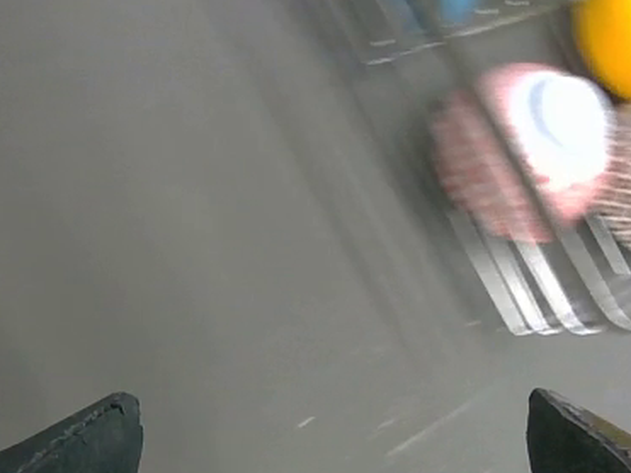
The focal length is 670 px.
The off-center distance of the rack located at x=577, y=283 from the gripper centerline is 0.171 metres to the right.
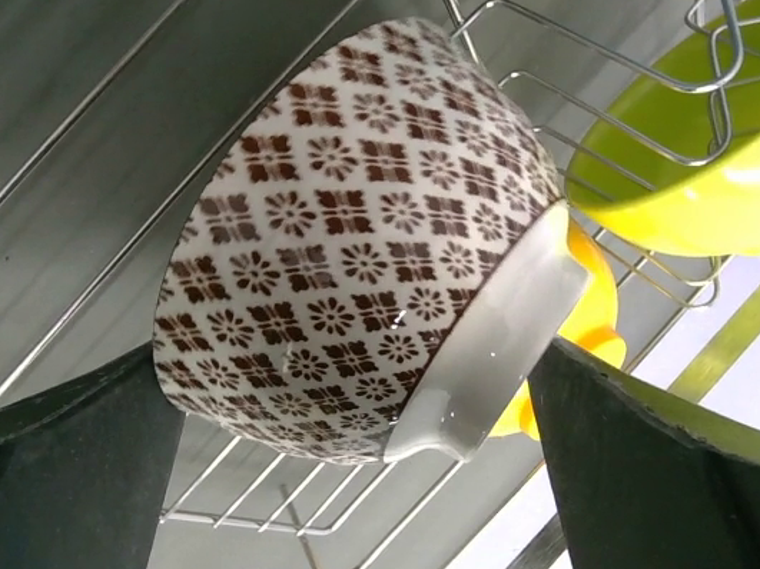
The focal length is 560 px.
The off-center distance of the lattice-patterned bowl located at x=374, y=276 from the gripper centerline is 0.004 metres to the right.
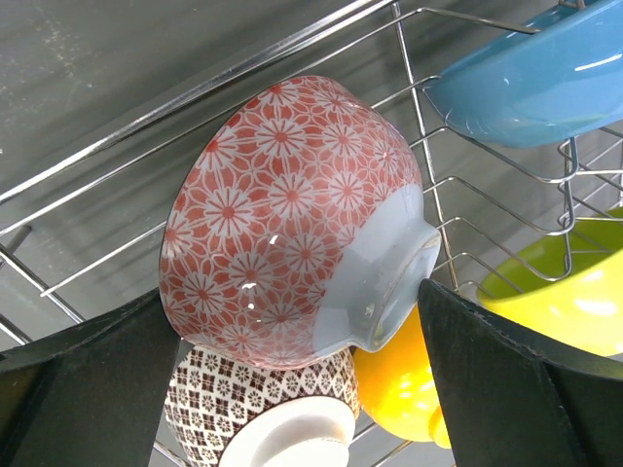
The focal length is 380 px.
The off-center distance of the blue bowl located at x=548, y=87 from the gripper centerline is 0.089 metres to the right.
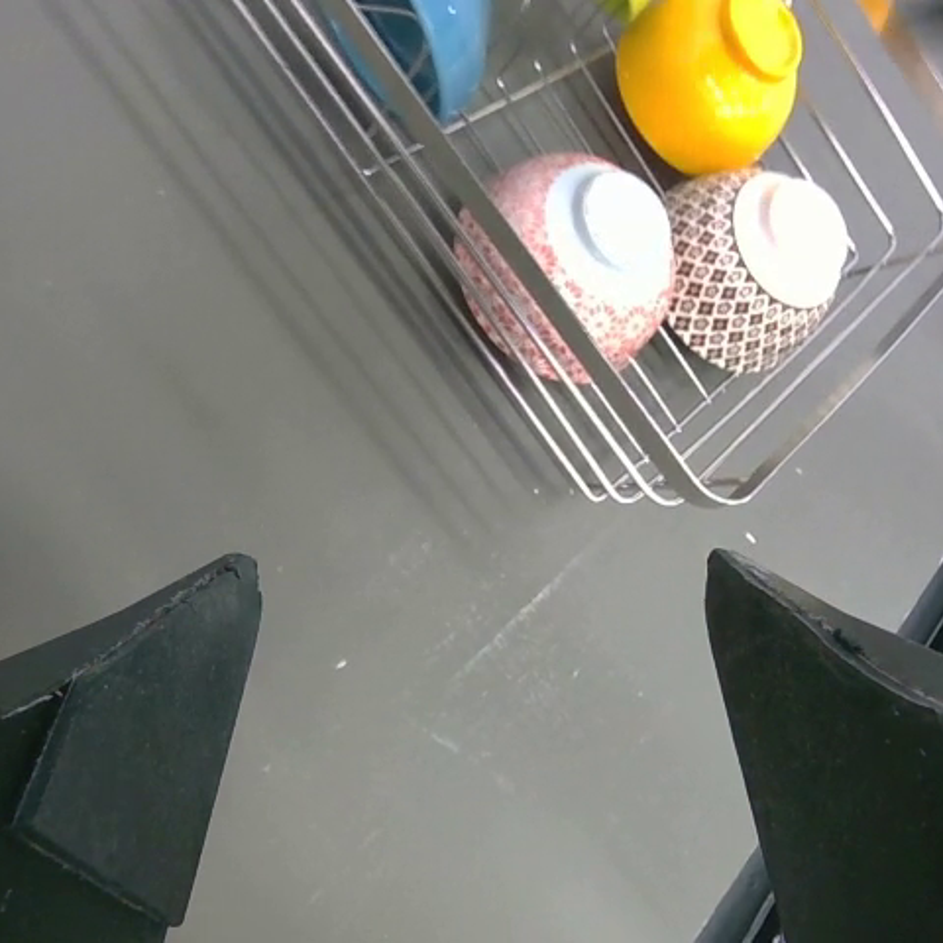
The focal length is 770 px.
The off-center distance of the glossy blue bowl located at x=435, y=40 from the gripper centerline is 0.020 metres to the left.
